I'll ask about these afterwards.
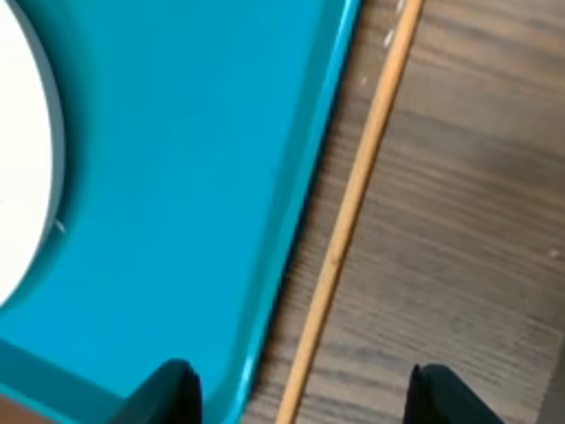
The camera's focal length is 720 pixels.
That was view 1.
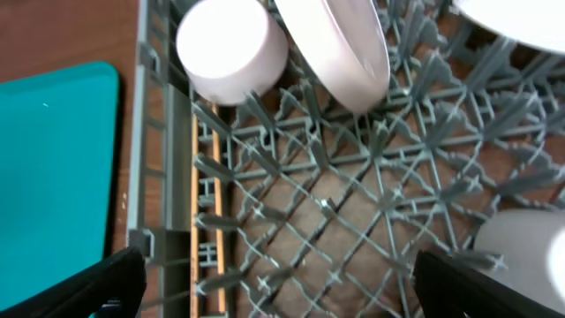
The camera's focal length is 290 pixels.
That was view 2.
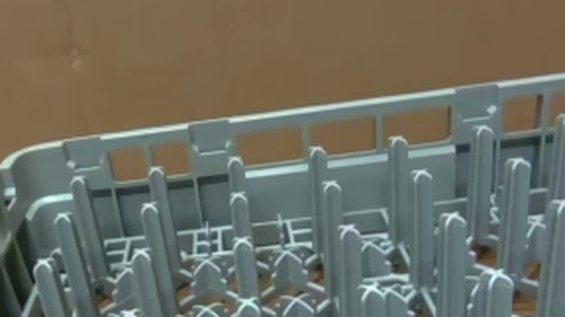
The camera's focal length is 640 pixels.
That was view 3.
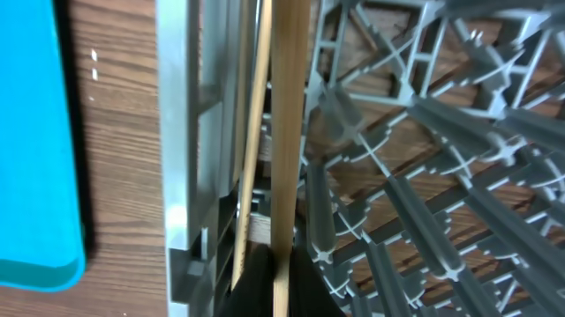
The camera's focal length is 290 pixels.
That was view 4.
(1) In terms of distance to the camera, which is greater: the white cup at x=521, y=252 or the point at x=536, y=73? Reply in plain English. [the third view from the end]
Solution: My answer is the point at x=536, y=73.
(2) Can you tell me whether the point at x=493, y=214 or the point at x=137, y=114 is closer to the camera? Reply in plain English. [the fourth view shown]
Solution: That would be the point at x=493, y=214.
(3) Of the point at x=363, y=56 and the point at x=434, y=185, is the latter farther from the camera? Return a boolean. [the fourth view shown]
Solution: true
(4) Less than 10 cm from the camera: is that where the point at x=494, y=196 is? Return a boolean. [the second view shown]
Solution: false
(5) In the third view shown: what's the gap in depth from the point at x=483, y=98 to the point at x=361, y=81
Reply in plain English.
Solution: 12.4 cm farther.
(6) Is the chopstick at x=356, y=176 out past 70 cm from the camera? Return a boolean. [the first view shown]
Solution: false
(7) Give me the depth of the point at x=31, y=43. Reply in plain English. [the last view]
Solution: 18.3 cm.
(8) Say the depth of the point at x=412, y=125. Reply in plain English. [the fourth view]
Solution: The depth is 18.3 cm.
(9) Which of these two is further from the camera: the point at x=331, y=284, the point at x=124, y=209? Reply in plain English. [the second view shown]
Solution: The point at x=124, y=209 lies farther out.
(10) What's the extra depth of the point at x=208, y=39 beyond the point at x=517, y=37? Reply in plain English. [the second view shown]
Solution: Looks like 6.9 cm.
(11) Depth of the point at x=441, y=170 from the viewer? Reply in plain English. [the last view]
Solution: The camera is 16.6 cm from the point at x=441, y=170.
